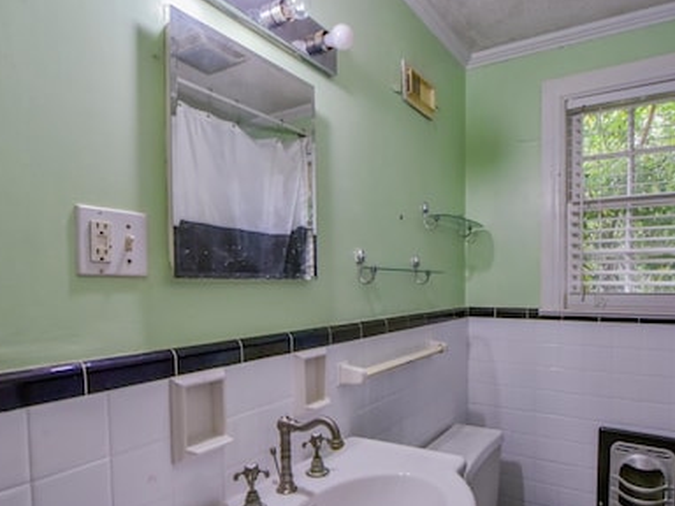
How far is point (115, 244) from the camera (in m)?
0.734
